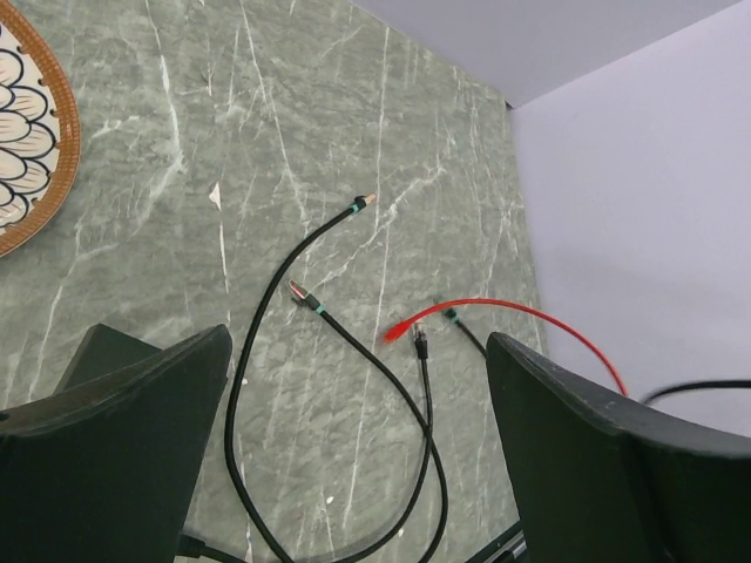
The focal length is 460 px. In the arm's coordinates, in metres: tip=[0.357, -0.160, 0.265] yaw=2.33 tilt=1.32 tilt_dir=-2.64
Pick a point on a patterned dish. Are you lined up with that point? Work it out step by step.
Patterned dish: at (40, 131)
Going straight down, the gripper lands at: (112, 389)
Error right in the image ≈ -0.081 m
Error up in the image ≈ 0.154 m
Image right, in the arm's axes = (cos(yaw), sin(yaw)) = (cos(2.33), sin(2.33)) = (-0.688, 0.725)
Image up, in the arm's axes = (-sin(yaw), cos(yaw)) = (-0.725, -0.688)
Move = error right × image right + error up × image up = -0.081 × (-0.688, 0.725) + 0.154 × (-0.725, -0.688) = (-0.056, -0.165) m
Target = tip + move = (0.357, -0.160) + (-0.056, -0.165) = (0.301, -0.325) m
Distance to move = √((-0.056)² + (-0.165)²) = 0.174 m
Lined up (within 0.02 m)? 0.174 ≥ 0.02, so no
